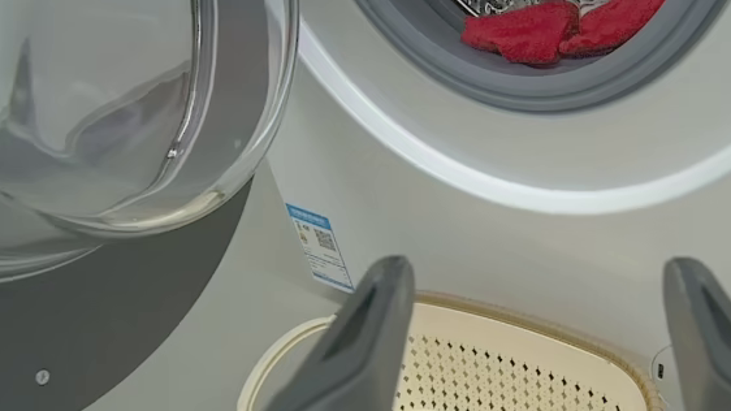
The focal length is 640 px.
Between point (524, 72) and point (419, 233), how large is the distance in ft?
0.615

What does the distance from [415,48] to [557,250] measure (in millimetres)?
188

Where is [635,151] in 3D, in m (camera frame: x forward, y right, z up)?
(0.400, 0.179, 0.036)

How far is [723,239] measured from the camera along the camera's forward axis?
1.217ft

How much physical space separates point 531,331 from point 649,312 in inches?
3.60

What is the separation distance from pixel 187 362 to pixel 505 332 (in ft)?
1.267

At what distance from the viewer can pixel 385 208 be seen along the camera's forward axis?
23.06 inches

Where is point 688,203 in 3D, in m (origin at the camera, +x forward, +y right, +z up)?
(0.374, 0.204, 0.001)

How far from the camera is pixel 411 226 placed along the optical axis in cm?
57.4

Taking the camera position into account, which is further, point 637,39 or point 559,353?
point 559,353

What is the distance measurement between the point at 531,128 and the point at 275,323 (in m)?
0.414

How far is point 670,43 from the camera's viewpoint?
34.4 centimetres

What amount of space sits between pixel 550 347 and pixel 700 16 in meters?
0.264

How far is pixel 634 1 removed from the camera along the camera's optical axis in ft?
1.353

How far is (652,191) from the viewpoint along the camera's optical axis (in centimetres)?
39.4

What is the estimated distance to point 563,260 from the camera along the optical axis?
1.558ft

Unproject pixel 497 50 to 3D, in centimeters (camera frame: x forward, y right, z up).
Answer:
(48.5, 10.1, 12.0)

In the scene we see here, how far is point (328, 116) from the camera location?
56.3cm

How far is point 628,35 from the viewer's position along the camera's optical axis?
1.369ft
